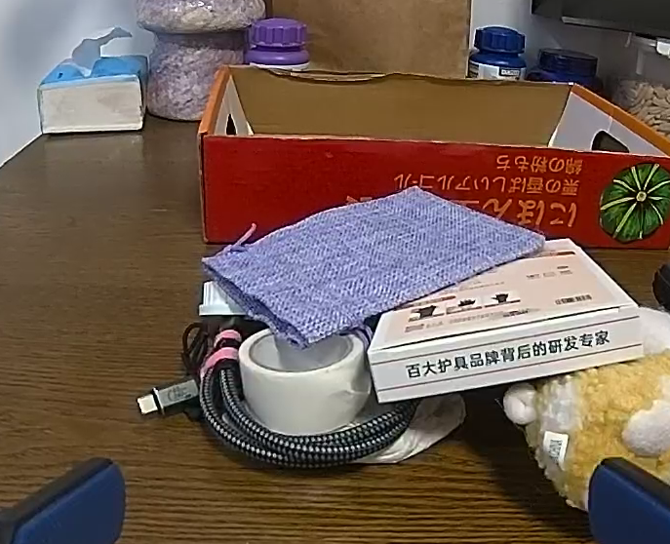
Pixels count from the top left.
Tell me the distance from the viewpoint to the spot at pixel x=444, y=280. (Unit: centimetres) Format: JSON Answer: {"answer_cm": 31.3}
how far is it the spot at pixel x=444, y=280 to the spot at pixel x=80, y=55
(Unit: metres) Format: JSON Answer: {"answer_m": 0.497}
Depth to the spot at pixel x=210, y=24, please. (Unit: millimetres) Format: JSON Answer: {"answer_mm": 663}
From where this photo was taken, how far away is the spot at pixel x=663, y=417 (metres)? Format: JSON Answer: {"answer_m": 0.217}
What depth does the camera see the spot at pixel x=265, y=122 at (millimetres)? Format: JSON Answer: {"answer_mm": 644}
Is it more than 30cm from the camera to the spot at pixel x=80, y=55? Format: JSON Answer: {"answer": true}
